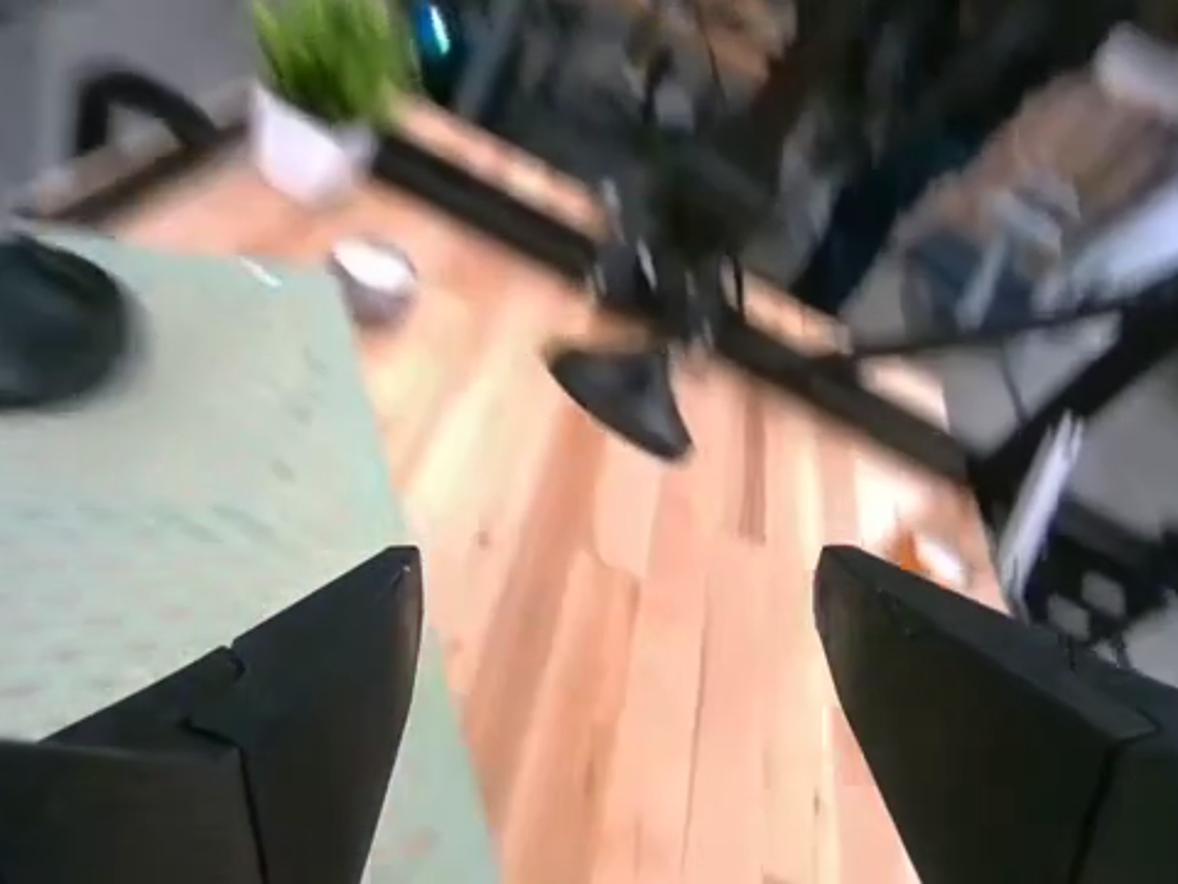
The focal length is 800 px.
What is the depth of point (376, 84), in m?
0.567
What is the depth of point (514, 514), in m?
0.491
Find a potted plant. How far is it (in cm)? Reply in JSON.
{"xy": [337, 65], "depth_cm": 55.0}
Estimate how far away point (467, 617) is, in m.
0.429
